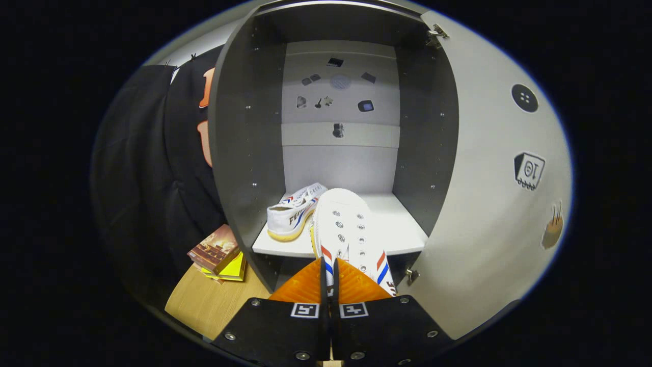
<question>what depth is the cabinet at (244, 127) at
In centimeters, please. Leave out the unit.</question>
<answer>23.6</answer>
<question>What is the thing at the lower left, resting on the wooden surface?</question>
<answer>A small stack of boxes or books</answer>
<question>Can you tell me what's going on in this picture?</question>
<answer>A gripper with orange fingers is at an open cabinet holding a pair of white sneakers, with stickers on the cabinet's back and door, and a couple of boxes or books on a wooden surface to the left.</answer>
